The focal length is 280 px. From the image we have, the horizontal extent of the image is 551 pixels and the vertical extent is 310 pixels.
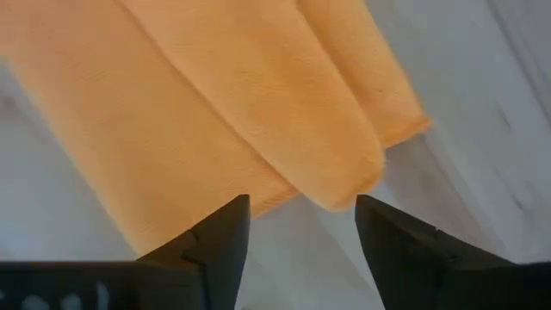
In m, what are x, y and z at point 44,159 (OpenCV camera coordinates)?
(-0.118, 0.001, 0.140)

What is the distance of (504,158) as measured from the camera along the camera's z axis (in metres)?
0.175

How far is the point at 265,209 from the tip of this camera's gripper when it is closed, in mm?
49

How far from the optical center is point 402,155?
16.5 centimetres

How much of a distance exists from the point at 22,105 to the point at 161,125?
2.61 inches

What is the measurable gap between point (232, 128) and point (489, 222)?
173 mm

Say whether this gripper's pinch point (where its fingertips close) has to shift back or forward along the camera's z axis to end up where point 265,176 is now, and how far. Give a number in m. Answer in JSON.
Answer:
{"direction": "forward", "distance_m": 0.043}

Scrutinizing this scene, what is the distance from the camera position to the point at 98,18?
0.445ft

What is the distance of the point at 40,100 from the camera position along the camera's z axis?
5.37 inches

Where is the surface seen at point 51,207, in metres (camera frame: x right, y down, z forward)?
(-0.116, 0.026, 0.142)

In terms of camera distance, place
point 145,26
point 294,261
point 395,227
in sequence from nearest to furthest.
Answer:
point 395,227
point 145,26
point 294,261

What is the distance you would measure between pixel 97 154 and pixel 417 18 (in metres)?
0.191

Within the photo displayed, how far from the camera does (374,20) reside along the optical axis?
0.156m

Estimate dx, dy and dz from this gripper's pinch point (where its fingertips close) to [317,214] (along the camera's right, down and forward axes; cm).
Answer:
(1.3, 1.5, 5.2)

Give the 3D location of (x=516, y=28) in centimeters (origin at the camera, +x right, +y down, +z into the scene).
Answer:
(14.5, -7.7, 16.7)

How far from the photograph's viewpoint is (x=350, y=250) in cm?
16.6

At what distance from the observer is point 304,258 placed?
0.163 metres

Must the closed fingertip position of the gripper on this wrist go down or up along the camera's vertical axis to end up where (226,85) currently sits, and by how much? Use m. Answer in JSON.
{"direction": "up", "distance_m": 0.055}

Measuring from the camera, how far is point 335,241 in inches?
6.48

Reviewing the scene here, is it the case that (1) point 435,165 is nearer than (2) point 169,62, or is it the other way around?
(2) point 169,62

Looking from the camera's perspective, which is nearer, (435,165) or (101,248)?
(101,248)

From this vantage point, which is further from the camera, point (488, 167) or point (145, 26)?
point (488, 167)

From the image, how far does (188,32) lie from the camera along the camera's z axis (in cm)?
14.0

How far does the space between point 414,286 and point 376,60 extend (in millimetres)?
121

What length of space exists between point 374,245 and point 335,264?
85mm

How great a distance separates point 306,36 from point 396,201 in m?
0.109

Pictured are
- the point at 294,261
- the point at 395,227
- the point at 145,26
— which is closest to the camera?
the point at 395,227
